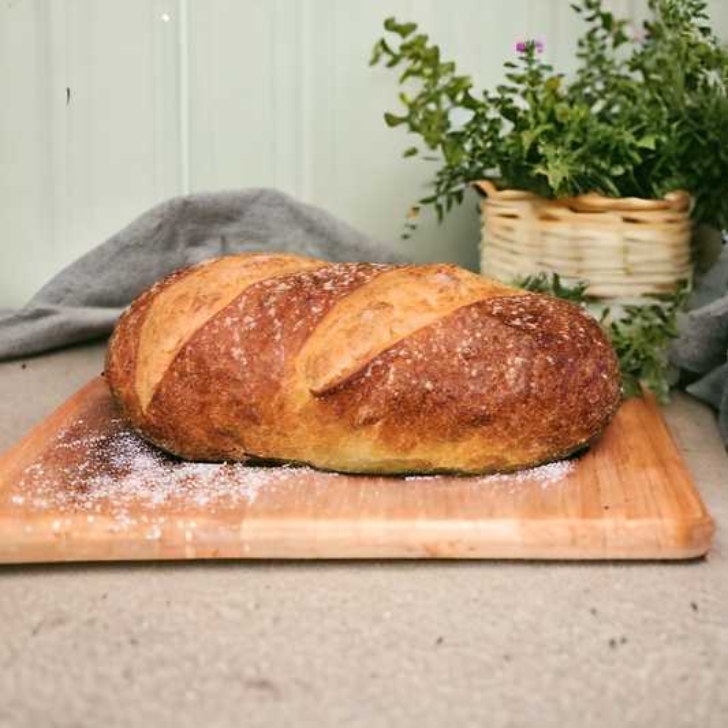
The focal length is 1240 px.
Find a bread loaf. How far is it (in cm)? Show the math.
Position in the image: (359, 369)
Endpoints: (109, 353), (618, 381)
Size in the image = √((618 - 109)² + (381 - 353)²) = 510 px
Real size ≈ 28.1 cm
Distance = focal length × real size / size in the image = 1240 × 28.1 / 510 = 68.3 cm
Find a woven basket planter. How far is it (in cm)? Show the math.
Position in the image: (588, 241)
Endpoints: (484, 230), (689, 249)
Size in the image = √((689 - 484)² + (249 - 230)²) = 206 px
Real size ≈ 13.8 cm
Distance = focal length × real size / size in the image = 1240 × 13.8 / 206 = 83.1 cm
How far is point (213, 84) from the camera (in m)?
1.080
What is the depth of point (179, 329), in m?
0.701
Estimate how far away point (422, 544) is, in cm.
61.3
